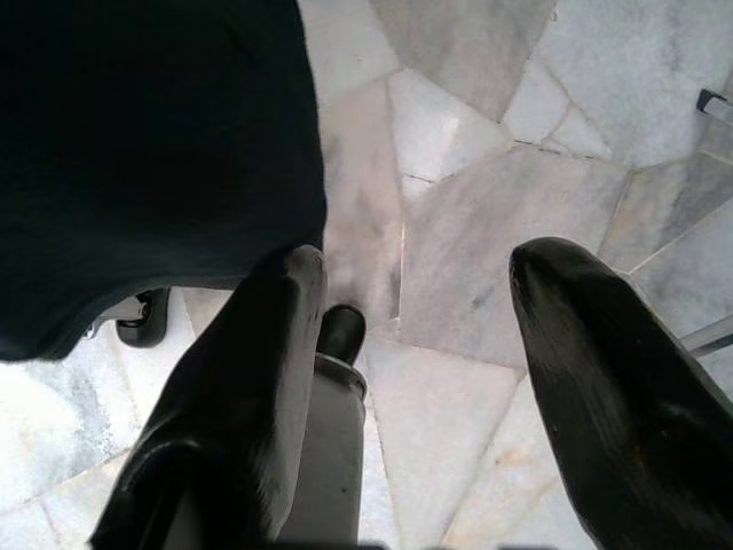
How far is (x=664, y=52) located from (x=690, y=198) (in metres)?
0.21

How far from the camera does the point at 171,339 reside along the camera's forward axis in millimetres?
660

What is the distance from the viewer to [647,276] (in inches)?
26.18

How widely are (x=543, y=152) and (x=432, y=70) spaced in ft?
0.64

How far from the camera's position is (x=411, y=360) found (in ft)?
2.19

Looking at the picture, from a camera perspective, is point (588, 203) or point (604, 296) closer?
point (604, 296)

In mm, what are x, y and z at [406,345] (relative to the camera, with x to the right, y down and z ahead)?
(56, 109, 665)

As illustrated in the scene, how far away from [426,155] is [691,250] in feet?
1.33

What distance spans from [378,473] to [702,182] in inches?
24.80

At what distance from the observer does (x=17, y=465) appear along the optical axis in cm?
68.8

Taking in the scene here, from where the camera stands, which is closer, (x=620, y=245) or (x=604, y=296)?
(x=604, y=296)

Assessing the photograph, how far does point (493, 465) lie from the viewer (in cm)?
67.8

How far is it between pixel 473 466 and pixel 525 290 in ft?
2.18

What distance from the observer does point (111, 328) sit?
66.0 centimetres

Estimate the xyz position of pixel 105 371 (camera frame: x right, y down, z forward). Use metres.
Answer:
(-0.380, 0.148, 0.666)

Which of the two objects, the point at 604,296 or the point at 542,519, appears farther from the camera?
the point at 542,519

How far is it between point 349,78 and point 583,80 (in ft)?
1.08

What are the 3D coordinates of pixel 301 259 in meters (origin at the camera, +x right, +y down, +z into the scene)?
(-0.013, -0.002, 0.090)

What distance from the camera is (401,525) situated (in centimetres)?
68.7

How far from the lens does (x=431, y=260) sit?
65.7cm

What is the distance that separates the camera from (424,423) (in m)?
0.67
